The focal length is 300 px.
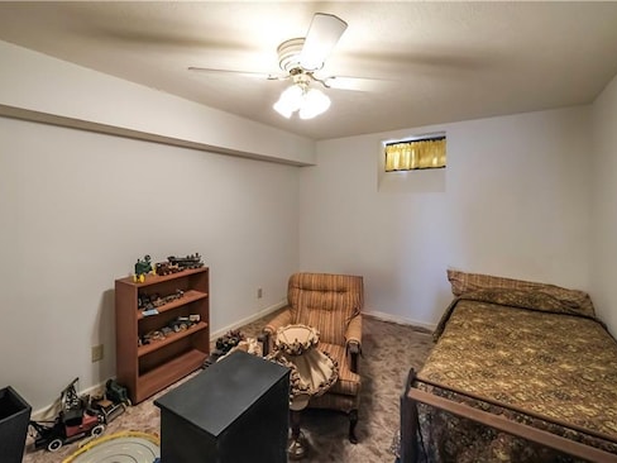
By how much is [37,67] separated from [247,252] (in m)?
2.47

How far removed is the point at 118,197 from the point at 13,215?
664 mm

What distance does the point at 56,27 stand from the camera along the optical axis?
1550 mm

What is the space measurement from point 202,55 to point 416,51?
1.29 meters

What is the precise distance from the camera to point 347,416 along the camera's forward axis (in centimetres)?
215

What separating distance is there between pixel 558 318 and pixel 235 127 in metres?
3.37

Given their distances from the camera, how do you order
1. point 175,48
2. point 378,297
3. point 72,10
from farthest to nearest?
point 378,297 → point 175,48 → point 72,10

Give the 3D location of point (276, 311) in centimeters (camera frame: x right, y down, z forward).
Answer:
(-45, 111, 418)

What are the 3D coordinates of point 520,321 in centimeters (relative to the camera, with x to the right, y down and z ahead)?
(170, 73, 251)

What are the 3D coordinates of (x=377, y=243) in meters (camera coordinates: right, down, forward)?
(0.89, 0.16, 4.01)

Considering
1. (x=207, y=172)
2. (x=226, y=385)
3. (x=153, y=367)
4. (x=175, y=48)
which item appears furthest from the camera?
(x=207, y=172)

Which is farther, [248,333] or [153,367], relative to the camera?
[248,333]

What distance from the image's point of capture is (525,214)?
10.3 feet

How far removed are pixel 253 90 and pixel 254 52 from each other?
591mm

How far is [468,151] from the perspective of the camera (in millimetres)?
3373

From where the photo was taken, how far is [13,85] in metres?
1.71

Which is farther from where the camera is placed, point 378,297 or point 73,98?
point 378,297

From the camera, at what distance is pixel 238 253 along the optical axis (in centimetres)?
360

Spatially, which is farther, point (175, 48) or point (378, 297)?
point (378, 297)

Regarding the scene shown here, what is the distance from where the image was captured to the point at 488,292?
9.77 feet

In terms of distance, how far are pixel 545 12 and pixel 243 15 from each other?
1.44 m

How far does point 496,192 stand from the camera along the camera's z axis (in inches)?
129

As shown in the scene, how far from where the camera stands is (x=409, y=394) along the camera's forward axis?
140cm
